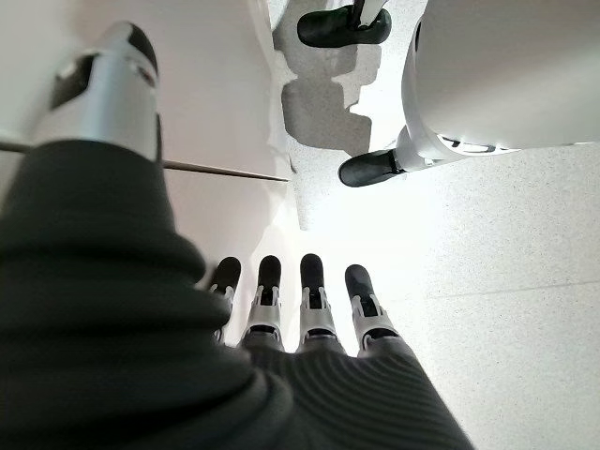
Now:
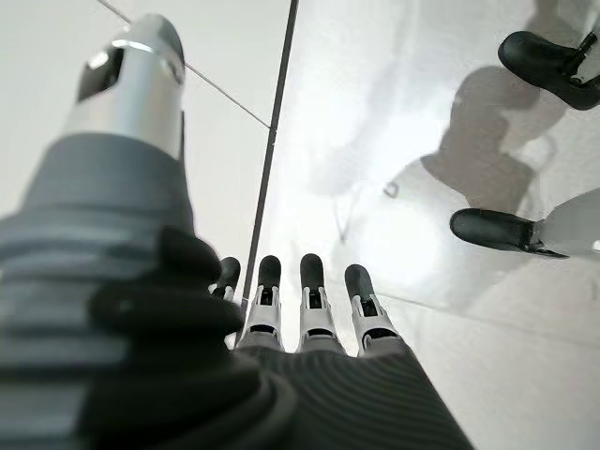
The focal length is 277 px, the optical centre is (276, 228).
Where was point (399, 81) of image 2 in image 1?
[396, 109]
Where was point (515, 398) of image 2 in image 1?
[583, 347]
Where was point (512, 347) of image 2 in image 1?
[568, 306]
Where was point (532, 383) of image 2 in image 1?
[592, 329]
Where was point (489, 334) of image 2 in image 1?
[547, 302]
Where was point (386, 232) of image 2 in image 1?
[430, 246]
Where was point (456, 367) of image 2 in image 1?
[529, 341]
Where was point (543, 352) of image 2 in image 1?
[593, 301]
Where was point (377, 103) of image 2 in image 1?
[382, 135]
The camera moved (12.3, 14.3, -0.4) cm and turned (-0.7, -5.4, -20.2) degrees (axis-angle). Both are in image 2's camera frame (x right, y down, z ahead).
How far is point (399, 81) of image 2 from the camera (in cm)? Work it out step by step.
Same point in image 1: (396, 109)
Lens distortion: small
Without the rotation = (396, 109) rotated by (0.7, 5.4, 20.2) degrees = (466, 155)
Parallax in y = 155 - 81 = 74 px
Pixels from centre = 155 - 228 = -73 px
Depth = (focal length * move down - pixels from centre * move ahead) / parallax = (277 * 14.3 - (-73) * (-0.4)) / 74 = (3961.1 - 29.2) / 74 = 3931.9 / 74 = 53.1 cm
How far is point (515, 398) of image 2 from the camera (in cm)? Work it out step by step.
Same point in image 1: (583, 347)
Lens distortion: too large to triangulate
Depth: about 52.0 cm
